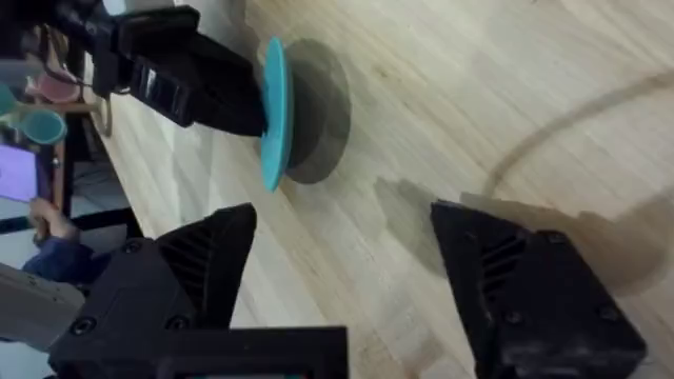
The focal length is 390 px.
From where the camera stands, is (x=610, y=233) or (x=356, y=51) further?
(x=356, y=51)

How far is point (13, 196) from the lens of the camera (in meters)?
1.828

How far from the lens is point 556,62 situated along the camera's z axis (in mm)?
176

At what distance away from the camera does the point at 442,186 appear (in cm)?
22.7

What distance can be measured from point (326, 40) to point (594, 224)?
203 millimetres

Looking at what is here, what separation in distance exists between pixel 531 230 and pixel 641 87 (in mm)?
78

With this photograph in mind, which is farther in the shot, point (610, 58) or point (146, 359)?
point (610, 58)

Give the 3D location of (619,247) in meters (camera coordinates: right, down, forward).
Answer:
(0.122, 0.028, 0.168)

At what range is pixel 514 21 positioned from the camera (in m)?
0.186

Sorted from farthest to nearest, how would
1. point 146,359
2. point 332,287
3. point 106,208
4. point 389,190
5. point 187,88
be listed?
1. point 106,208
2. point 332,287
3. point 187,88
4. point 389,190
5. point 146,359

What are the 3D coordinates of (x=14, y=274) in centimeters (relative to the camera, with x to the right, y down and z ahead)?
(-33.3, 9.2, 39.2)

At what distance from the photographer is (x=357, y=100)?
0.265 meters

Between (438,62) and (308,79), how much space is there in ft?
0.377

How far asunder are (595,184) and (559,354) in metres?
0.100

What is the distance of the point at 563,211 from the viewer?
182mm

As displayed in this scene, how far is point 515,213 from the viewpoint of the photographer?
199mm

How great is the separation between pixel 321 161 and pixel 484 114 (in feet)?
0.443

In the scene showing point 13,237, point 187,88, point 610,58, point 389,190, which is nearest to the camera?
point 610,58

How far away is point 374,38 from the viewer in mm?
248

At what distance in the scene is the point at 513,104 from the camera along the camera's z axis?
0.192 meters

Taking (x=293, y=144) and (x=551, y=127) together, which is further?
(x=293, y=144)

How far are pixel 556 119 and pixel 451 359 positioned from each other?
0.156 metres

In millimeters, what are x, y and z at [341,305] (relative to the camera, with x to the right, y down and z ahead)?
(0, 98, 308)
